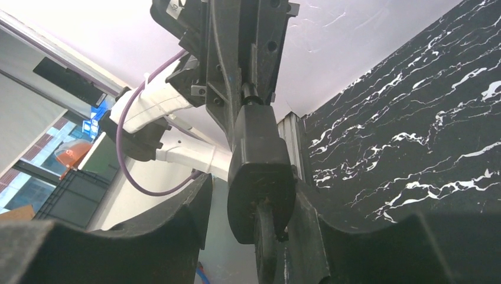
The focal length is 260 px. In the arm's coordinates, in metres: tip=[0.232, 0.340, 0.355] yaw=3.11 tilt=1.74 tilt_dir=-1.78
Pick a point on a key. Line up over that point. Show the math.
Key: at (267, 251)
Spot straight below the gripper: below the picture
Offset right in the picture ≈ 0.015 m
Offset up in the picture ≈ -0.056 m, after correcting for the viewing angle (in raw pixels, the point is above the landing spot)
Picture right, in the arm's axes = (cos(yaw), sin(yaw)) = (cos(3.11), sin(3.11)) = (-1.000, 0.032)
Picture up, in the arm's axes = (-sin(yaw), cos(yaw)) = (-0.032, -1.000)
Move = offset right × picture right + offset up × picture up = 0.015 × (-1.000, 0.032) + (-0.056) × (-0.032, -1.000) = (-0.013, 0.056) m
Target = tip + move = (0.232, 0.340) + (-0.013, 0.056) = (0.219, 0.396) m
Length of the move = √((-0.013)² + 0.056²) = 0.057 m
Already lined up (within 0.02 m)? 0.057 ≥ 0.02, so no
